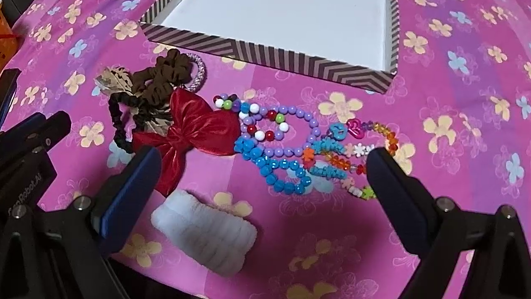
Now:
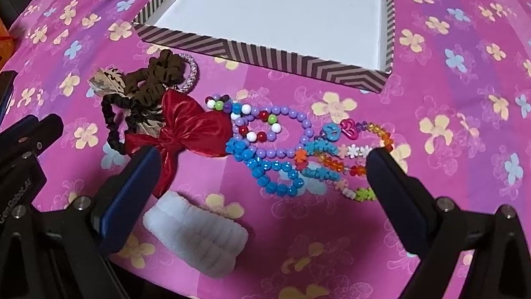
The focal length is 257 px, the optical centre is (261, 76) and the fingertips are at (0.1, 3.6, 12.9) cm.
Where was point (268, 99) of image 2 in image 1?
[275, 98]
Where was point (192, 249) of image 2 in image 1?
[201, 248]
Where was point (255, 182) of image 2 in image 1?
[263, 180]
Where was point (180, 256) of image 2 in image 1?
[189, 254]
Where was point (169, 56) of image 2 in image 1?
[177, 55]
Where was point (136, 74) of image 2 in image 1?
[144, 73]
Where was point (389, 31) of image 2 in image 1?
[393, 33]
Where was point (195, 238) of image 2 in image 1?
[203, 236]
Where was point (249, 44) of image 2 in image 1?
[257, 44]
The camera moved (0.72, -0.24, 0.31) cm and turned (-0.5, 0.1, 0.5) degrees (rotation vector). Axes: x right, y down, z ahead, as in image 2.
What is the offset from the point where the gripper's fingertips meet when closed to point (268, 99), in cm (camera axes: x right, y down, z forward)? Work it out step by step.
Same point in image 1: (275, 98)
Lens distortion: small
Corrected for the turn = (275, 98) rotated by (0.5, -0.1, -0.5) degrees = (275, 96)
Parallax in x = 275 - 268 = 7 px, too small to triangulate
Estimated depth ≈ 27.0 cm
Right of the camera = (x - centre x) × depth / focal length = (268 - 261) × 27.0 / 257 = 0.7 cm
Down from the camera = (y - centre y) × depth / focal length = (99 - 76) × 27.0 / 257 = 2.4 cm
Offset = (right, down, depth) - fingertips = (0.7, 2.4, 27.0) - (0.1, 3.6, 12.9) = (0.6, -1.2, 14.1) cm
Between the fingers? no
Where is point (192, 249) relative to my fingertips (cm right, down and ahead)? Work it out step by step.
Same point in image 1: (201, 248)
Lens distortion: too large to triangulate
Estimated depth ≈ 15.0 cm
Right of the camera ≈ -4.9 cm
Down from the camera ≈ 12.5 cm
Offset = (right, down, depth) - fingertips = (-4.9, 12.5, 15.0) - (0.1, 3.6, 12.9) = (-5.0, 8.9, 2.1) cm
Between the fingers? no
